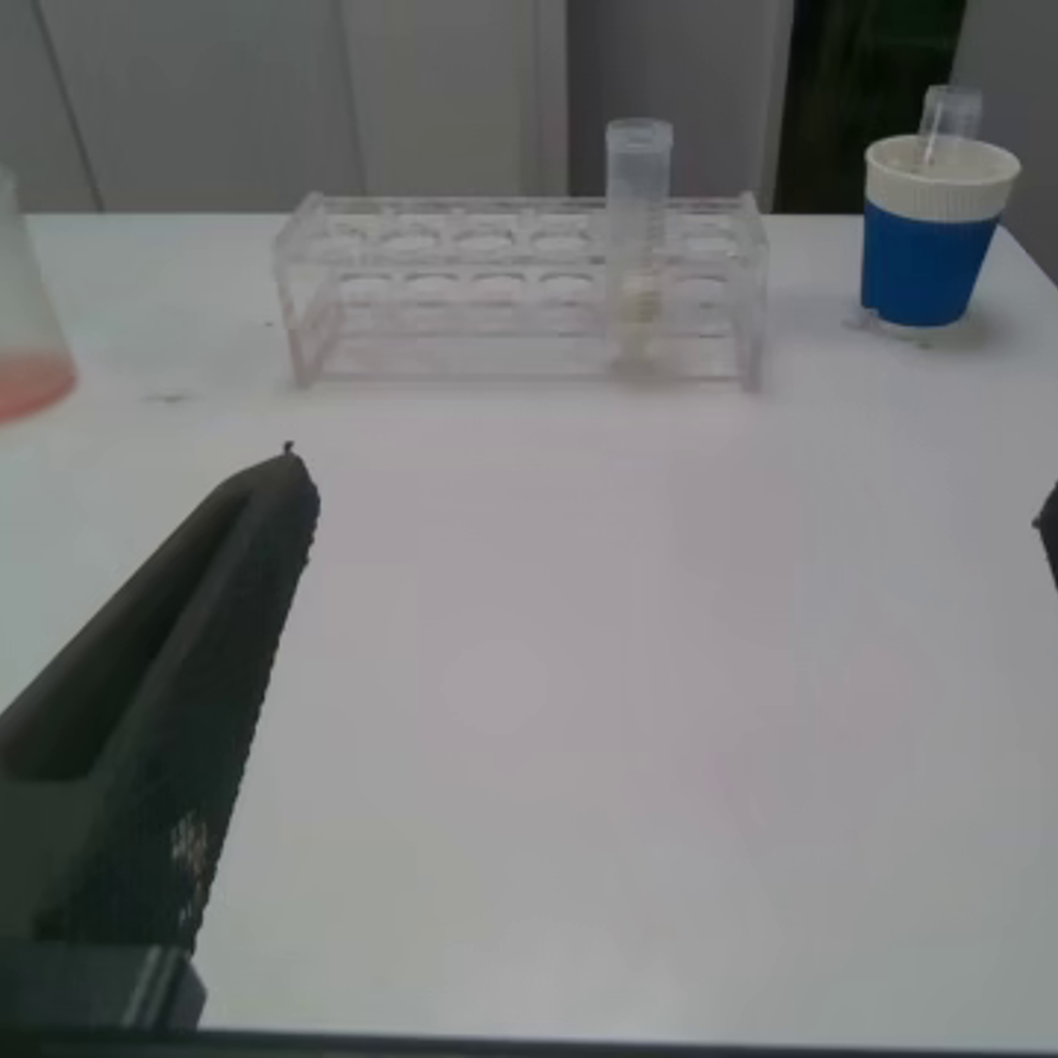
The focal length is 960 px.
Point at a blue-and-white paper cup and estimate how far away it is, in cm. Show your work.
Position in the image: (936, 210)
Edge pixels: (934, 325), (943, 152)
Size in pixels = sqrt((943 - 934)^2 + (325 - 152)^2) = 173 px
Real size: about 9.0 cm
Distance = focal length * real size / size in pixels = 960 * 9.0 / 173 = 49.9 cm
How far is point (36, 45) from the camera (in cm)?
126.5
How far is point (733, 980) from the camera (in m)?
0.250
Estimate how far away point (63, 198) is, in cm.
138.5
